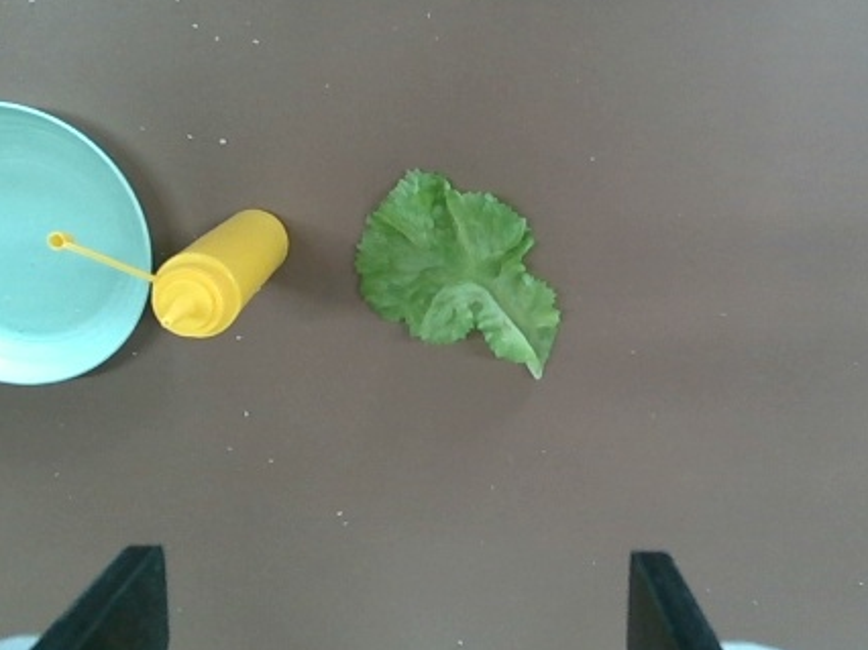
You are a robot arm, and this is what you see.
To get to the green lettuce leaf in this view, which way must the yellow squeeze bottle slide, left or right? right
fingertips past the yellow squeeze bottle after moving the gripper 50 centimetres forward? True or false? true
